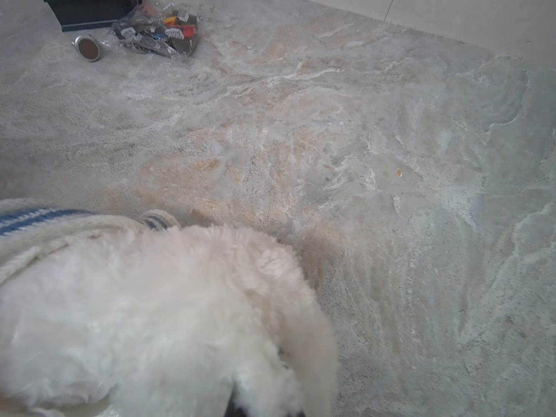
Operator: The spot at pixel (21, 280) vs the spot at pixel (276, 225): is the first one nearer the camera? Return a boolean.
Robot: True
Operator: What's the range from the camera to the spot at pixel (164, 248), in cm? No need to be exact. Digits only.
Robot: 10
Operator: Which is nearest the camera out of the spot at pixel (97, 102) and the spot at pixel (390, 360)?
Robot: spot at pixel (390, 360)
